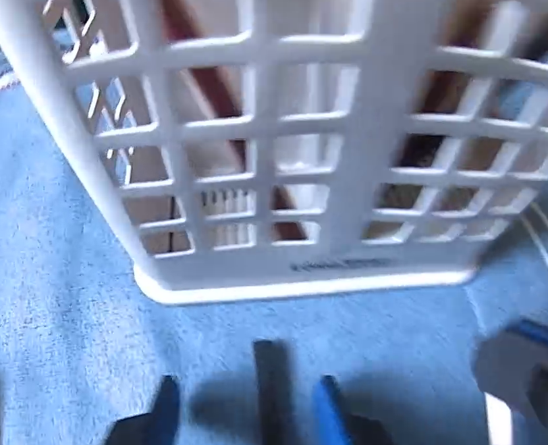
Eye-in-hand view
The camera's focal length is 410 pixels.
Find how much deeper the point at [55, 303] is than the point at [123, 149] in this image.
Around 52 millimetres.
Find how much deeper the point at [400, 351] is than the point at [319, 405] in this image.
Around 23 millimetres.
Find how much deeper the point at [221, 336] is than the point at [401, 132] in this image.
Around 54 millimetres.
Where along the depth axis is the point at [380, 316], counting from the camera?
Around 140 millimetres.
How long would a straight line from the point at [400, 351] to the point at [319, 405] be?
Around 40 millimetres.
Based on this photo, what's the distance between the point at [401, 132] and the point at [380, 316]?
Around 80 millimetres.
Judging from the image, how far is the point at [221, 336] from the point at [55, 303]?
Around 66 millimetres.
